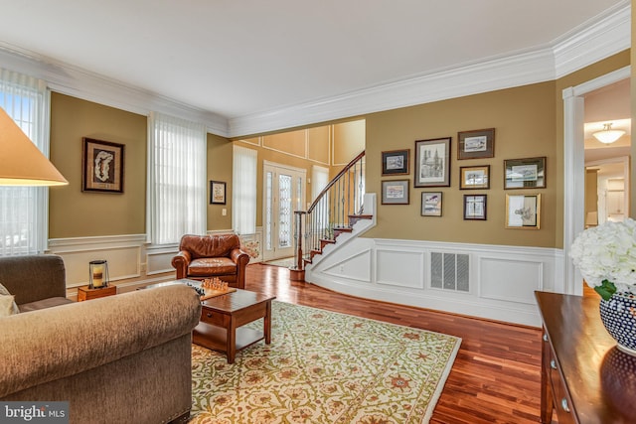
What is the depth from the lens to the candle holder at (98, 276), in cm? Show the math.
Edge pixels: (98, 260), (98, 288)
Actual span across the line of sight ≈ 36.7 cm
Span in pixels = 288 - 260 = 28 px
Focal length ≈ 310 px
Distance = focal length · actual span / span in pixels = 310 · 36.7 / 28 = 406.3 cm
